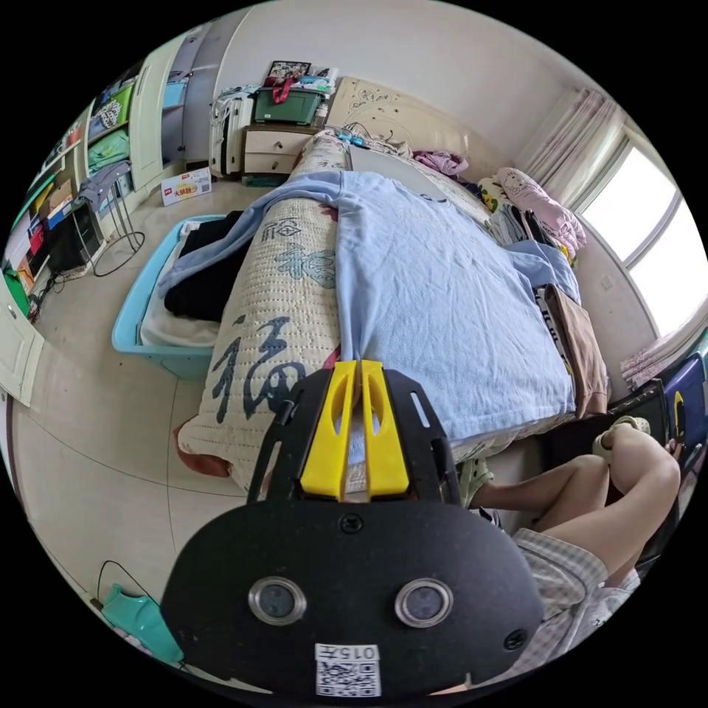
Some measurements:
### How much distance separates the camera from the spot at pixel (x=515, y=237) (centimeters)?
It's 54.1 centimeters away.

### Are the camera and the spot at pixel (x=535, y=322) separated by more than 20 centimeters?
yes

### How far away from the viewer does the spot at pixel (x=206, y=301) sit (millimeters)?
The spot at pixel (x=206, y=301) sits about 375 millimeters away.

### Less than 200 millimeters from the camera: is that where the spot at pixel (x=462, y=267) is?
no

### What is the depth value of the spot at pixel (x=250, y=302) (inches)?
The camera is 7.3 inches from the spot at pixel (x=250, y=302).

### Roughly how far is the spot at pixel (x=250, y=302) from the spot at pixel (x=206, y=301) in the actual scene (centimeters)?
I get 30.7 centimeters.

